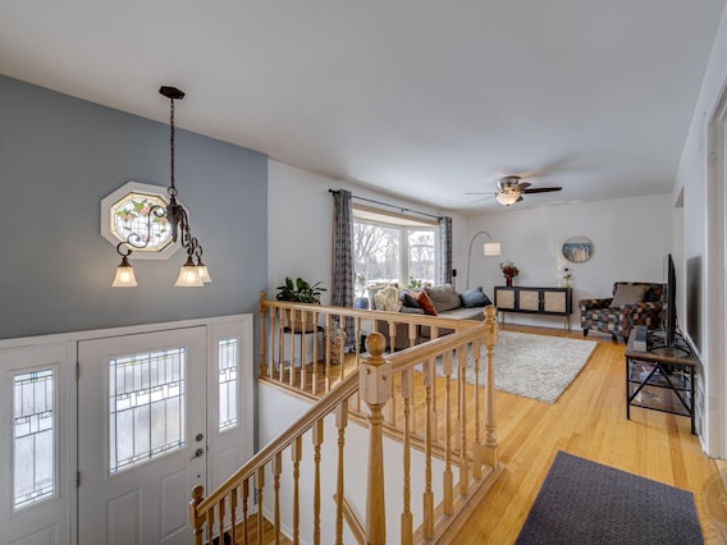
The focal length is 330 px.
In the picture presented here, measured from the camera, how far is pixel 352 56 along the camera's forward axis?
1.97m

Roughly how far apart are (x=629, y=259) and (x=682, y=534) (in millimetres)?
5672

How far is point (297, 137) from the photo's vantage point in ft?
10.6

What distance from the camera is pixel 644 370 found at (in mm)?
3449

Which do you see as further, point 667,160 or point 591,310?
point 591,310

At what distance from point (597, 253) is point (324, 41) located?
6462mm

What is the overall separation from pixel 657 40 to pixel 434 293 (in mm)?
4083

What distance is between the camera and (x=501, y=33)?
176 centimetres

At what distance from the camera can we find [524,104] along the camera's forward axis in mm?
2524

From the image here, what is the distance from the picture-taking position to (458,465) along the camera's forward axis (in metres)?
2.01

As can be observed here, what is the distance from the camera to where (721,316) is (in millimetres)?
1995

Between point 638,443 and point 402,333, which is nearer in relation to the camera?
point 638,443

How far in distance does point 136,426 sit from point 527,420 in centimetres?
330

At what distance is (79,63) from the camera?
2.09 m

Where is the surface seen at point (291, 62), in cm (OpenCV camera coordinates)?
(-44, -128, 203)

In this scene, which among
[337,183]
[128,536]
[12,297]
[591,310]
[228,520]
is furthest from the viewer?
[591,310]

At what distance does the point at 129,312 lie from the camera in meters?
2.80

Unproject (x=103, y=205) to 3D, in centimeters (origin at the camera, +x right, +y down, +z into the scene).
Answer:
(-203, -52, 265)

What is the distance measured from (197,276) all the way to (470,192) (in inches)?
171

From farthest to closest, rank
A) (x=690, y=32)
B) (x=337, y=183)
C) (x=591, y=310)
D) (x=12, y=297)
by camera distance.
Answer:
(x=591, y=310) → (x=337, y=183) → (x=12, y=297) → (x=690, y=32)

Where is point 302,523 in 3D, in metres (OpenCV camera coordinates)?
(-0.59, 2.47, 3.28)

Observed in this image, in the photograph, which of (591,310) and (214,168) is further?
(591,310)

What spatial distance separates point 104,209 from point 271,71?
173 centimetres
